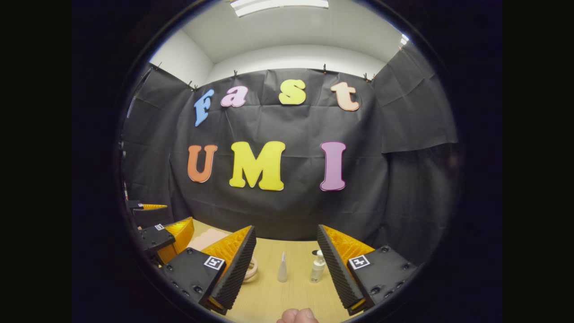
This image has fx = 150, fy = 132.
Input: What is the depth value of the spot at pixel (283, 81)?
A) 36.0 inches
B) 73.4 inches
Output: A)
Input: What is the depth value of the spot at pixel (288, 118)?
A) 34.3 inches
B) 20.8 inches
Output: A)
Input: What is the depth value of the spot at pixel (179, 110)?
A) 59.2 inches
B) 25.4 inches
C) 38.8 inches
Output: C)
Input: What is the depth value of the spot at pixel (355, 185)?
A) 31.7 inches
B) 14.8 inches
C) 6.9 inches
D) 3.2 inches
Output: A)
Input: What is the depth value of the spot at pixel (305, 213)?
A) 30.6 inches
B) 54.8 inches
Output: A)
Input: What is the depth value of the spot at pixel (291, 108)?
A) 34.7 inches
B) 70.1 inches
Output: A)
